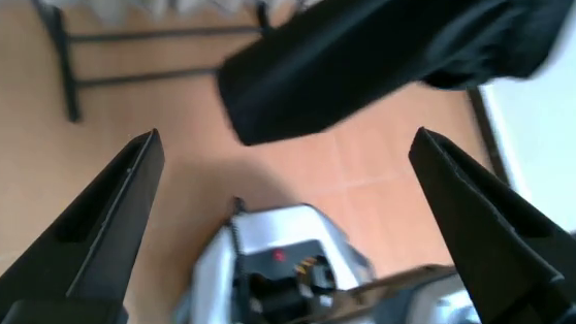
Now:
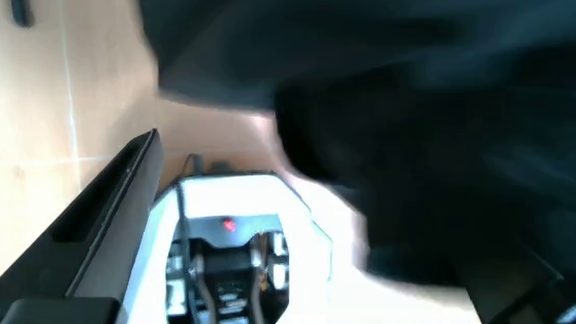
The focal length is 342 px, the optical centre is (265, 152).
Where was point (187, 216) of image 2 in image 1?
[242, 253]
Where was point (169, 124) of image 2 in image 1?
[201, 189]
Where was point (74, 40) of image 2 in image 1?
[116, 129]
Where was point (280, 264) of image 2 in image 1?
[326, 294]
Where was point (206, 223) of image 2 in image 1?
[259, 257]
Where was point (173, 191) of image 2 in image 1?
[227, 230]
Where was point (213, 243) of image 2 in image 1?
[267, 276]
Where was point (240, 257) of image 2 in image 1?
[290, 292]
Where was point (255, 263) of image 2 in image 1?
[305, 294]
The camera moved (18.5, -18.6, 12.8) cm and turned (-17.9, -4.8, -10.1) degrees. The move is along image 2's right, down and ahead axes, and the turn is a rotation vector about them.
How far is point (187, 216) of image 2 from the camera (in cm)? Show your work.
Match in image 1: (242, 253)
Lens distortion: small
With the camera's turn undone = (242, 253) rotated by (17.9, 4.8, 10.1) degrees = (264, 141)
Shift in x = 264 − 187 = 77 px
Pixels from centre = 264 − 265 = -1 px
Depth = (focal length × move right − pixels from centre × move ahead) / shift = (342 × 18.5 − (-1) × 12.8) / 77 = (6327 − (-12.8)) / 77 = 6339.8 / 77 = 82.3 cm
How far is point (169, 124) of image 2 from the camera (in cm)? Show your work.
Match in image 1: (201, 189)
Lens distortion: small
With the camera's turn undone = (201, 189) rotated by (17.9, 4.8, 10.1) degrees = (233, 72)
Shift in x = 233 − 169 = 64 px
Pixels from centre = 233 − 265 = -32 px
Depth = (focal length × move right − pixels from centre × move ahead) / shift = (342 × 18.5 − (-32) × 12.8) / 64 = (6327 − (-409.6)) / 64 = 6736.6 / 64 = 105.3 cm
